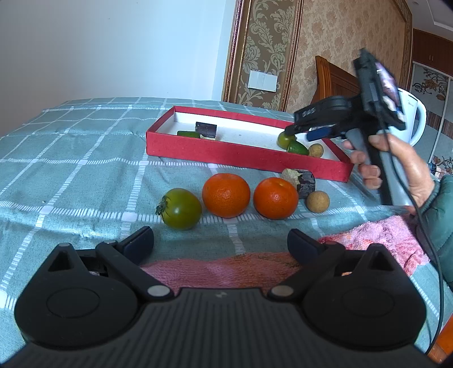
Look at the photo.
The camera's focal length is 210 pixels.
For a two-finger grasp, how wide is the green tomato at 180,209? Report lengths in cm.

I'd put it at 3.2cm.

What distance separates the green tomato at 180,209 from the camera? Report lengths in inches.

It's roughly 6.0in from the lens.

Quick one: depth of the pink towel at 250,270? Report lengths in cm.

Somewhere near 12.0cm.

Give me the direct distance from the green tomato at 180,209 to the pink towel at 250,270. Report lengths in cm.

Roughly 6.8cm.

